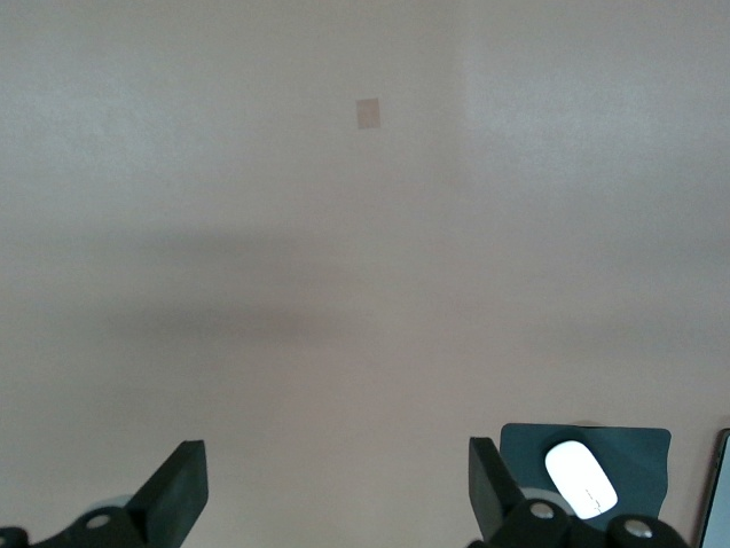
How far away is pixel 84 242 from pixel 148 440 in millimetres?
262

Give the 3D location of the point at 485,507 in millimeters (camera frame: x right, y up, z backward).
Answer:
(35, -68, -127)

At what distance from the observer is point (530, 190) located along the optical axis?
1.567 feet

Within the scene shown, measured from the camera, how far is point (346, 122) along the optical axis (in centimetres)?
47.2

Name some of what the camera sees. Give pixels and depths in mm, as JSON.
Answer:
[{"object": "white mouse", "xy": [580, 477], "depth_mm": 526}]

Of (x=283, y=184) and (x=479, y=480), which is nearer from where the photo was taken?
(x=479, y=480)

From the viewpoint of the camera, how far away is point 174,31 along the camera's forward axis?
0.46 meters

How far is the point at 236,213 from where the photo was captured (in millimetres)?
499

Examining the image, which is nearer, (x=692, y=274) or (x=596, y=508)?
(x=692, y=274)

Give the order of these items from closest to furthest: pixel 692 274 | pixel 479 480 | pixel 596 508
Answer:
1. pixel 479 480
2. pixel 692 274
3. pixel 596 508

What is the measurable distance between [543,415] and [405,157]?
1.146 ft

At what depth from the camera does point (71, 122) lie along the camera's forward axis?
484 mm

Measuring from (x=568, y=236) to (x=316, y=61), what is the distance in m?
0.33

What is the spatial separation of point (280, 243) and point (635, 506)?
553mm

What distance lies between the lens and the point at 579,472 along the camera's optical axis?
1.724 ft

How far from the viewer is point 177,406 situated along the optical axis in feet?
1.82

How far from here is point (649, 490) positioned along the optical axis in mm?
549

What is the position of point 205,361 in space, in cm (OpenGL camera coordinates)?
(-19.4, -10.7, -54.0)
